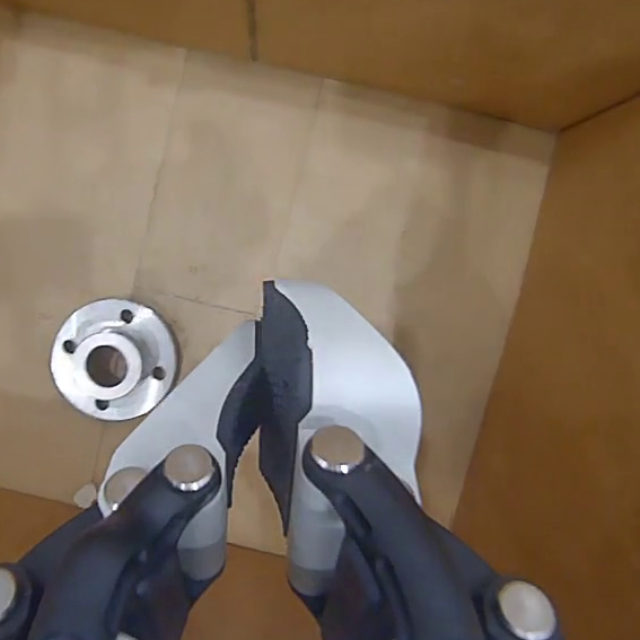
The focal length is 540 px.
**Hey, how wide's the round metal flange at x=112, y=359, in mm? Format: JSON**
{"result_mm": 57}

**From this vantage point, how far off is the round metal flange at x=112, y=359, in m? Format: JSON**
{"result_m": 0.248}

